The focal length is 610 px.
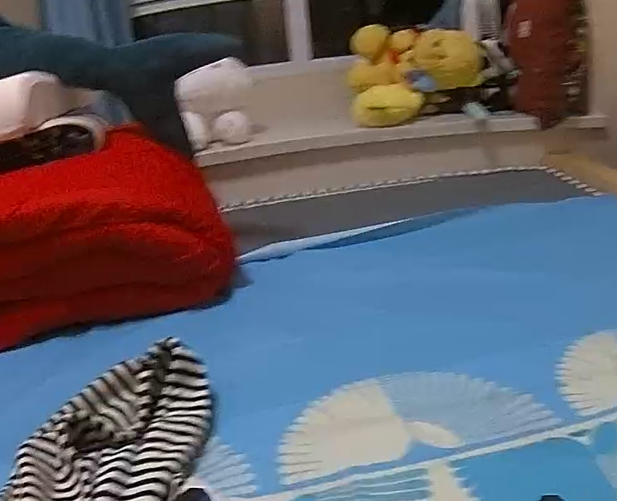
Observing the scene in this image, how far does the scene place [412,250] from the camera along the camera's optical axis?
3.486 ft

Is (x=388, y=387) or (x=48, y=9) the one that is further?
(x=48, y=9)

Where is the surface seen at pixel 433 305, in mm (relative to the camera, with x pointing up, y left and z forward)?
(-76, -176, 857)

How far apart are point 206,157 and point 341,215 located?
1.165 feet

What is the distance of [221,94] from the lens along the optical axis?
1.45 meters

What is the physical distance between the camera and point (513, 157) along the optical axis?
151.9cm

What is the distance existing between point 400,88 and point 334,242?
0.56 meters

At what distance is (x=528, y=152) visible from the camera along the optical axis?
4.989 ft

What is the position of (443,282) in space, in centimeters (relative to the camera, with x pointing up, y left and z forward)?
(-4.6, -20.5, 92.7)

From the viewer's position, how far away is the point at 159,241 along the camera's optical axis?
889mm

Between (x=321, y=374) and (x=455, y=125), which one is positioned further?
(x=455, y=125)

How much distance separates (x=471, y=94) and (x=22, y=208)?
1170 millimetres

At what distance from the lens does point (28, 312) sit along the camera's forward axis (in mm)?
901

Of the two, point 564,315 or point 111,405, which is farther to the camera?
point 564,315

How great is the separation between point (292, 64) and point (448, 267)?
151.0 centimetres

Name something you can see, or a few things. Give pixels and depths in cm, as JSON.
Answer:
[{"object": "red blanket", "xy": [51, 258], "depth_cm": 85.8}, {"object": "striped hood", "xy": [117, 439], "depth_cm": 60.4}, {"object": "bed", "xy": [463, 316], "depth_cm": 81.6}]

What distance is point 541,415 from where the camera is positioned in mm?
582

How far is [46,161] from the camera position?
0.95 meters
